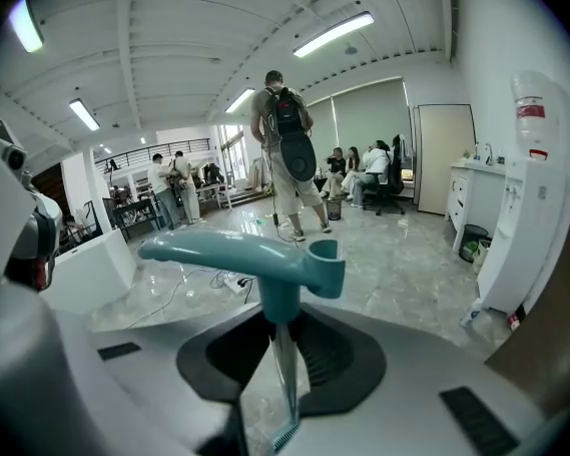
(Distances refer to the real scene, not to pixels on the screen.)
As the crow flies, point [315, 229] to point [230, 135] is 520.4 centimeters.
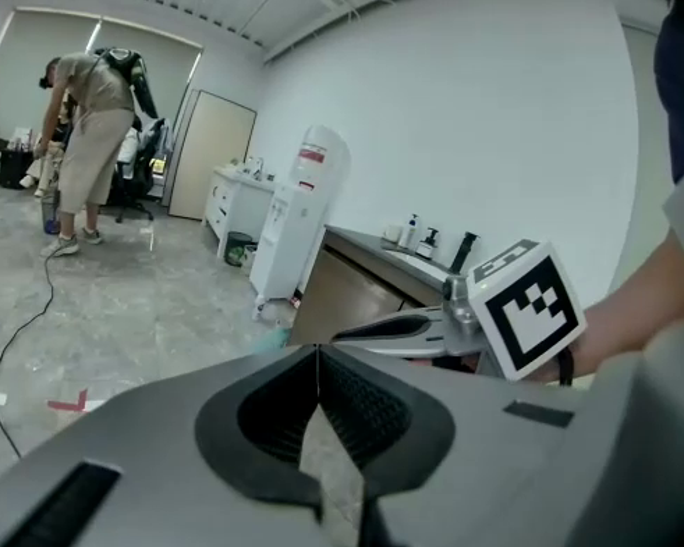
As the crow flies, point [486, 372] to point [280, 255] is 141.5 centimeters.
